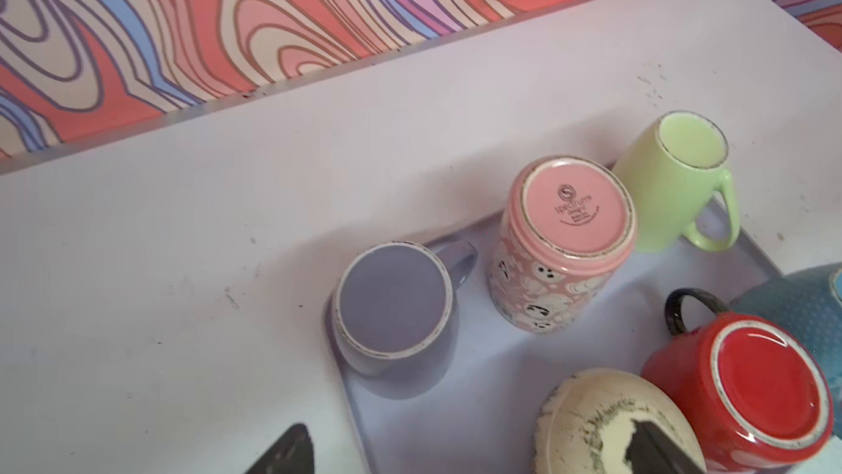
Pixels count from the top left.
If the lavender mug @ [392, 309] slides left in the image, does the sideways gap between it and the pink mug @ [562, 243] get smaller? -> no
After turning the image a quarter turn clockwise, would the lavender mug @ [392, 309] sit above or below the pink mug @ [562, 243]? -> above
